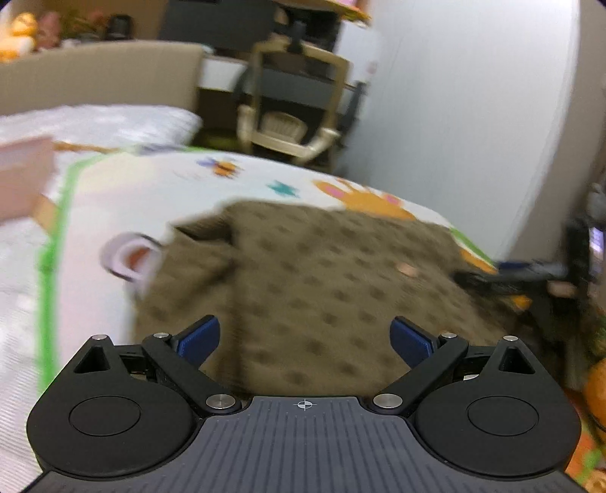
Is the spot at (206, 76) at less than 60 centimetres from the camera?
No

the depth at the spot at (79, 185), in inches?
It's about 11.2 inches away.

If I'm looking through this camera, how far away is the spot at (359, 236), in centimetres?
Somewhere near 25.4 centimetres.

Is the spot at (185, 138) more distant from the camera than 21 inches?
Yes

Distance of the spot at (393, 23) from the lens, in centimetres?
Around 113.1 centimetres.

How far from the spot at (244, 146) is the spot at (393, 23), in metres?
They're about 1.082 metres apart.

